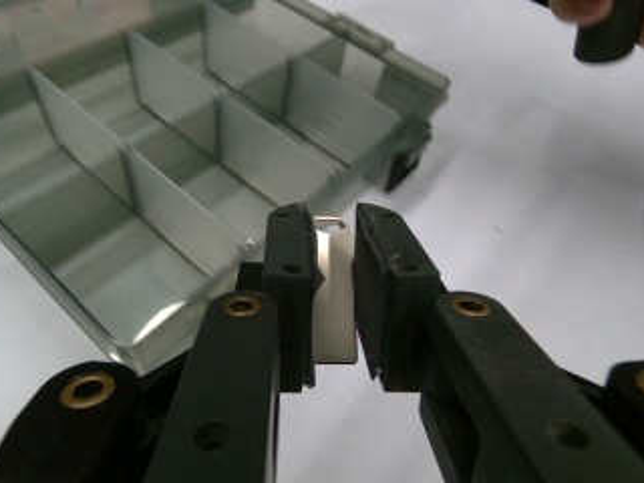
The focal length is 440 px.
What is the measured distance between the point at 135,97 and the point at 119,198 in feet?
0.278

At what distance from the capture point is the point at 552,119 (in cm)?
29.7

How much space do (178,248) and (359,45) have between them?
14.9 centimetres

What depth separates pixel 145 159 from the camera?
15.4cm

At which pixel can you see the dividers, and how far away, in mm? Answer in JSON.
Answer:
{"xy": [178, 216], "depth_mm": 161}

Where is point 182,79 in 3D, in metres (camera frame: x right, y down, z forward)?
(-0.064, -0.074, 0.195)

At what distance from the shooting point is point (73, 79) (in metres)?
0.194

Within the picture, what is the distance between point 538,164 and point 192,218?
21.2 centimetres

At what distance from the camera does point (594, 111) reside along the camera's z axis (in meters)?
0.312

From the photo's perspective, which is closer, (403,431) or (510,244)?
(403,431)

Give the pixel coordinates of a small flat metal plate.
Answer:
(335, 302)

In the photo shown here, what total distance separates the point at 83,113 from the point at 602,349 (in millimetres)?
237

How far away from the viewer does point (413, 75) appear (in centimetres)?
23.0

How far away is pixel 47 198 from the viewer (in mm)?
142

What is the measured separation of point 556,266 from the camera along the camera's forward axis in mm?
220

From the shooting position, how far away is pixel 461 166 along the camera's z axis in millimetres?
252

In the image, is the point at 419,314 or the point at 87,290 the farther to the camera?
the point at 87,290

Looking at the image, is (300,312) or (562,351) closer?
(300,312)

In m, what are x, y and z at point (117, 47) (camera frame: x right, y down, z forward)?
(-0.097, -0.092, 0.202)
